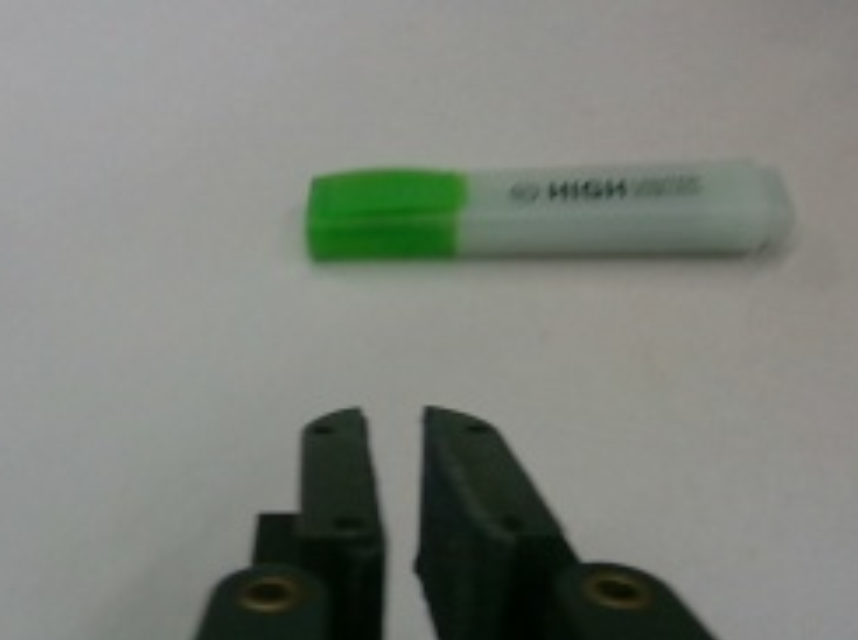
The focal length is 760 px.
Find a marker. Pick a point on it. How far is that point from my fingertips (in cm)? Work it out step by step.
Where the fingertips would meet: at (397, 470), depth ≈ 11.4 cm
Marker: at (551, 211), depth ≈ 19.8 cm
Ahead = object depth - fingertip depth = 19.8 - 11.4 = 8.4 cm
Right of the fingertips ≈ 4.7 cm
Down from the fingertips ≈ -6.2 cm
Distance = √(ahead² + right² + down²) = √(8.4² + 4.7² + (-6.2)²) = 11.4 cm
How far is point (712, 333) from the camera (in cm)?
18.9
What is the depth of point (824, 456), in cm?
16.7
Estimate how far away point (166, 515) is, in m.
0.170
